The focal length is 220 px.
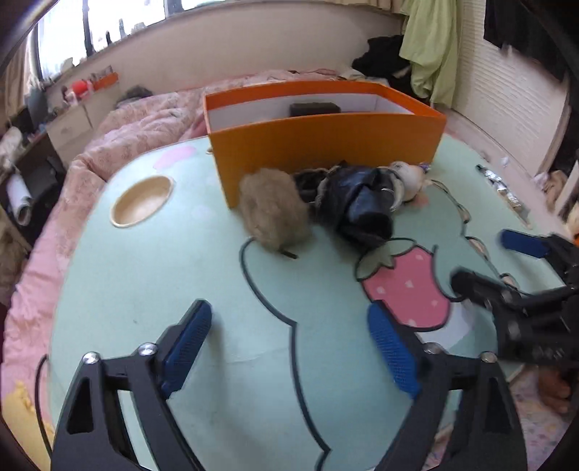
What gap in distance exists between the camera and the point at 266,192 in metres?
0.129

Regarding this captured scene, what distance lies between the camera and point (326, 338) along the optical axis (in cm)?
11.1

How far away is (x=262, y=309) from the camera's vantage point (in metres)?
0.122

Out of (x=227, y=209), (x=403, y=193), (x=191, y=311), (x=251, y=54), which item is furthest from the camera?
(x=251, y=54)

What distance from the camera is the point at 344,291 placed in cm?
12.8

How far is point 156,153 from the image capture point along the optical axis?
25.3cm

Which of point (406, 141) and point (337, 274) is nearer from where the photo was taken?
point (337, 274)

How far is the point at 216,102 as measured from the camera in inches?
7.94

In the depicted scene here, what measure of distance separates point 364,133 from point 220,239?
0.138 metres

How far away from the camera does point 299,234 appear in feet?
0.448

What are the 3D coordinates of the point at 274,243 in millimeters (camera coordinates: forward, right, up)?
(135, -8, -1)

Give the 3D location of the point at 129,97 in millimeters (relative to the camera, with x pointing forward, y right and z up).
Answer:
(863, -956, 873)

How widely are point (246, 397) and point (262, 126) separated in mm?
156

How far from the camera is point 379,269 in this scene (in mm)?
136

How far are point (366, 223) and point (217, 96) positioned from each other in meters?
0.209

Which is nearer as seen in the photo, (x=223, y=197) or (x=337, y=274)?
(x=337, y=274)

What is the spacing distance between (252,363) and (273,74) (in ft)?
3.925

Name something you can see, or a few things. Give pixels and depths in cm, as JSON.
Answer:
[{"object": "tan fur ball", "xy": [273, 214], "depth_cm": 12.7}, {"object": "green table", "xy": [180, 290], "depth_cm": 12.9}, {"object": "pink quilt", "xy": [137, 123], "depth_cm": 53.7}, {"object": "orange box", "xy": [325, 141], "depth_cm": 15.2}, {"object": "black crumpled pouch", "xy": [358, 206], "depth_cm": 11.2}, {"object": "small cream doll", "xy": [406, 179], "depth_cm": 15.1}]
